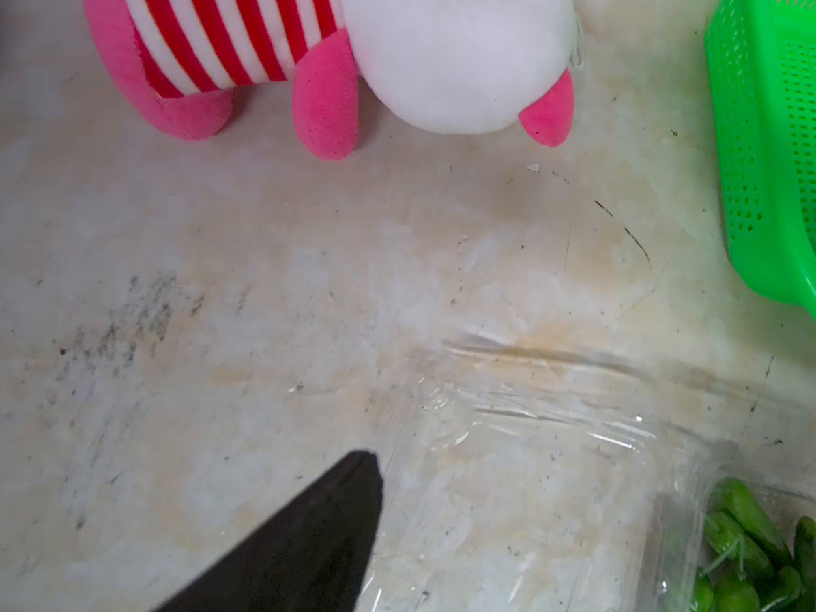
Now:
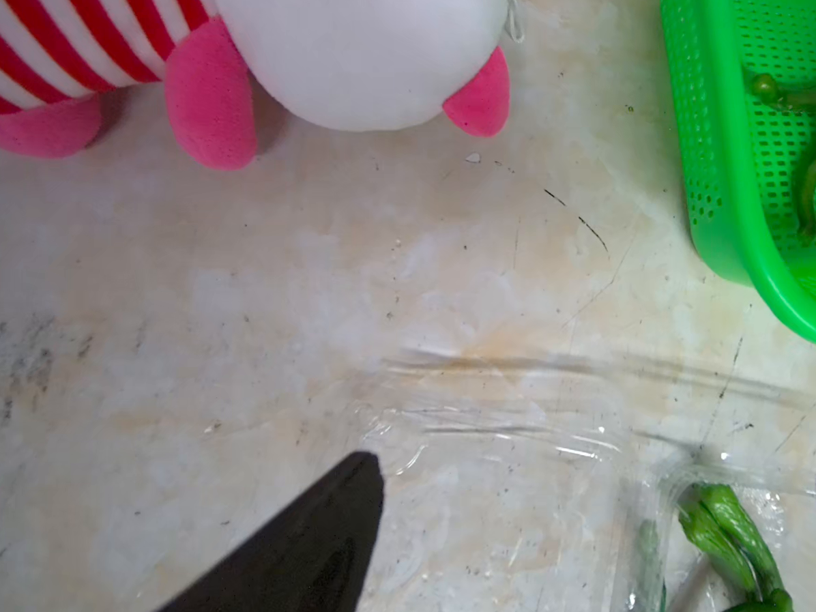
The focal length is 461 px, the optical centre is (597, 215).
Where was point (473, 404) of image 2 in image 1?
[522, 391]
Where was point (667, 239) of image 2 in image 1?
[705, 255]
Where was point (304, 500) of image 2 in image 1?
on the gripper
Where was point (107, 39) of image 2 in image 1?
[259, 42]
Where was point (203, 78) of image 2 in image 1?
[326, 79]
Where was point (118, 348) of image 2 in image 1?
[224, 309]
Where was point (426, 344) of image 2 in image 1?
[483, 332]
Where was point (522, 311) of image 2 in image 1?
[570, 309]
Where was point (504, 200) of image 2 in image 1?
[559, 207]
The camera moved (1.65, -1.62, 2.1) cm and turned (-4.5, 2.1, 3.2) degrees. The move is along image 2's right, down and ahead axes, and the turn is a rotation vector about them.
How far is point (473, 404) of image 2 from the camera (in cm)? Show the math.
Same point in image 1: (522, 391)
Lens distortion: small, but non-square pixels can throw off triangulation
Estimated depth: about 22.3 cm
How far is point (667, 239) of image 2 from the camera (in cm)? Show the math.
Same point in image 1: (705, 255)
Lens distortion: small
Corrected for the turn = (705, 255) rotated by (4.5, -2.1, -3.2) degrees = (688, 213)
Disparity in y = 213 - 239 = -26 px
Pixels from centre = 213 - 215 = -2 px
Depth = (focal length * move down - pixels from centre * move ahead) / disparity = (461 * (-1.62) - (-2) * 2.1) / (-26) = (-746.82 - (-4.2)) / (-26) = -742.62 / (-26) = 28.6 cm
